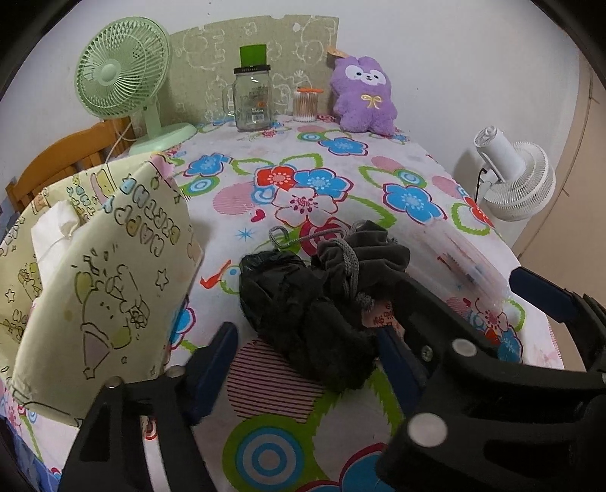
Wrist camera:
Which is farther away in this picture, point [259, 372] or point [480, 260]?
Point [480, 260]
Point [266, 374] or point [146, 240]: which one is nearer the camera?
Point [146, 240]
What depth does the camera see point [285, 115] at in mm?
492 mm
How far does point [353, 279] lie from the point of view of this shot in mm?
123 mm
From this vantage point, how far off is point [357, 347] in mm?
109 mm
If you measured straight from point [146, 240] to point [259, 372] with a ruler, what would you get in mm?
101 mm
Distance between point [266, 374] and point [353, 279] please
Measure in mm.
76 mm
